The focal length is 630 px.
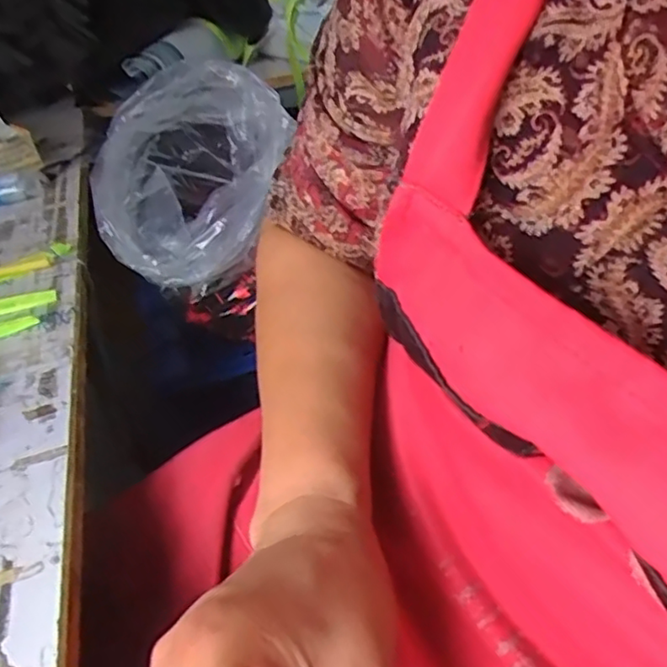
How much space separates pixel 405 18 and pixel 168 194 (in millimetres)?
555

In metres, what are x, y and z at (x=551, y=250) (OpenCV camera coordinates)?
(0.067, -0.026, 0.196)

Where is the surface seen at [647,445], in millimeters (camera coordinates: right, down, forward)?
(77, 28, 155)

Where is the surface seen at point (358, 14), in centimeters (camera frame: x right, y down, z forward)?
(1.0, -13.0, 25.9)

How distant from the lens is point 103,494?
0.671 meters

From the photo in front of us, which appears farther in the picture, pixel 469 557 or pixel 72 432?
pixel 72 432

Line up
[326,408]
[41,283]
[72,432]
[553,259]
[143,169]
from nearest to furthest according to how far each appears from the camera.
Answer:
[553,259] → [326,408] → [72,432] → [41,283] → [143,169]

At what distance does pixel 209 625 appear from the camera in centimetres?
18.5

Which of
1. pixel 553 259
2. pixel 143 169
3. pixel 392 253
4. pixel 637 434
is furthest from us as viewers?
pixel 143 169

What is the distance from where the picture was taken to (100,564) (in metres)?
0.461

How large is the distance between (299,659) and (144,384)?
577 millimetres

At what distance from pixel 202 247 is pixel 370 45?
442 mm

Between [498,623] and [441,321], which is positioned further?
[498,623]

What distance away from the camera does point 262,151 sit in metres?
0.688

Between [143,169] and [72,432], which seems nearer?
[72,432]

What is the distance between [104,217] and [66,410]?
294 millimetres

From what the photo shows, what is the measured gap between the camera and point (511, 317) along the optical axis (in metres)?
0.183

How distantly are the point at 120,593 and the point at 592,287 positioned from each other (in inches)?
15.43

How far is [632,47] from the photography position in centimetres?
17.5

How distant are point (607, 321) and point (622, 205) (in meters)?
0.034

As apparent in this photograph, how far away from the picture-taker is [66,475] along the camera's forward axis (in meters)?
0.432

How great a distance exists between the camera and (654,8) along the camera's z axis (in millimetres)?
170

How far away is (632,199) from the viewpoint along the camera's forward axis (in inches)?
7.29
